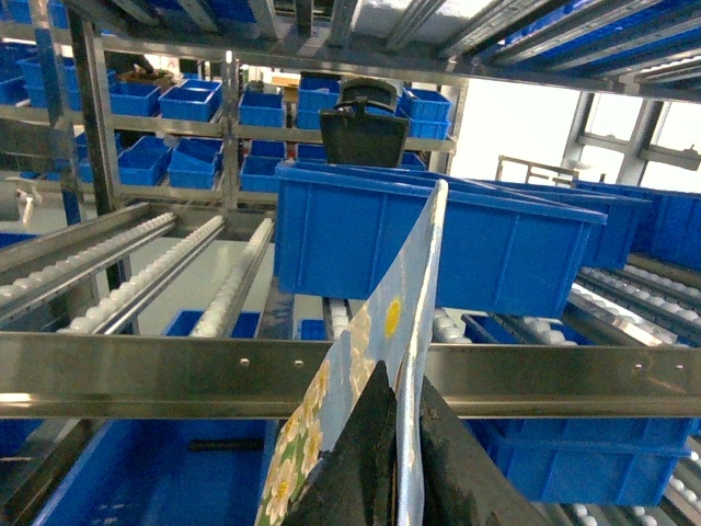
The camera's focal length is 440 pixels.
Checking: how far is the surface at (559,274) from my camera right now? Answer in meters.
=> It's roughly 0.655 m from the lens.
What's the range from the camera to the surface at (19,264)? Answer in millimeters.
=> It's 778 mm away.
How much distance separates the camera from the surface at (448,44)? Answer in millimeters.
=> I'd estimate 1071 mm.
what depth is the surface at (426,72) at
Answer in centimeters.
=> Its depth is about 122.8 cm.
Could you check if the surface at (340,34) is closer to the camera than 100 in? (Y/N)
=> Y
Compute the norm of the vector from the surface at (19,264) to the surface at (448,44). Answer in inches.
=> It comes to 40.7 in.
